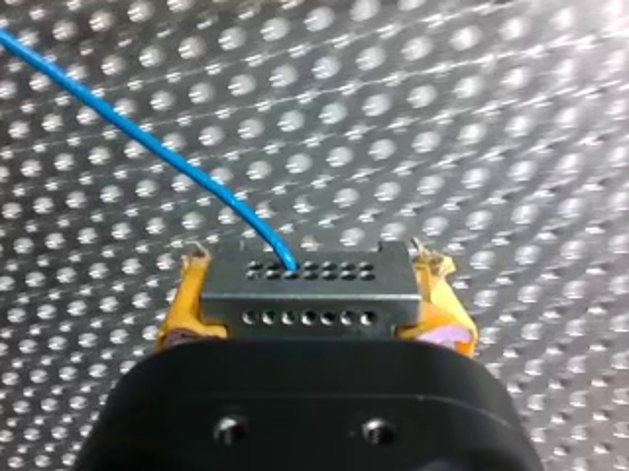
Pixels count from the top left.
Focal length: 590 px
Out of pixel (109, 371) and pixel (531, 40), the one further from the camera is pixel (109, 371).
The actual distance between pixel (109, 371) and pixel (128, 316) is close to 4.0 centimetres.
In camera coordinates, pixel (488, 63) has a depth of 27.6 centimetres.
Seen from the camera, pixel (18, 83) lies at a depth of 29.9 centimetres.
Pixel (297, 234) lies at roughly 30.3 centimetres from the camera.
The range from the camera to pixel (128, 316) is 33.1 centimetres.
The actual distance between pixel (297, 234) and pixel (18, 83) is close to 15.8 centimetres.
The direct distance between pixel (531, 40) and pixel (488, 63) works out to 2.1 centimetres.
